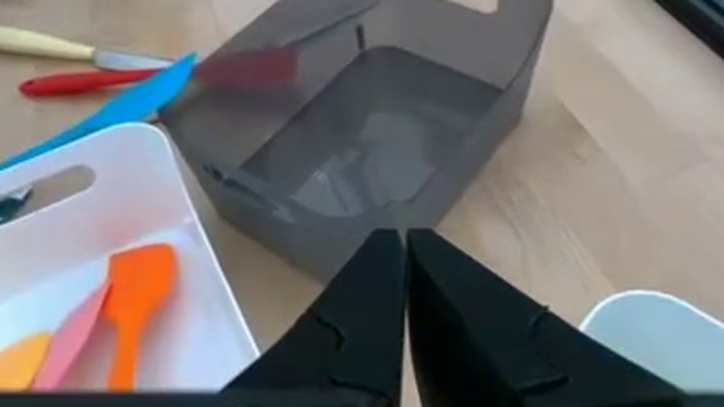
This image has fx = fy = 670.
Q1. Need depth of the point at x=500, y=243 from the camera. Give it in cm. Format: JSON
A1. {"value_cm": 35.8}

Q2. For the point at x=79, y=35 and the point at x=303, y=136, which is farther from the camera? Format: JSON
A2. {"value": "point at x=79, y=35"}

Q3. Measure how far the point at x=163, y=401 and the point at x=210, y=235 are from each other. Give it in cm. Format: JSON
A3. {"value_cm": 35.0}

Q4. How far off is the point at x=303, y=136 from the point at x=365, y=99 (cm)? Format: JSON
A4. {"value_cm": 4.9}

Q5. Guess how far the point at x=210, y=235 is from the lens. Give it in cm. Format: JSON
A5. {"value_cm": 37.7}

Q6. Camera-to-point at x=163, y=401 range (cm)? Format: JSON
A6. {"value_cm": 3.5}

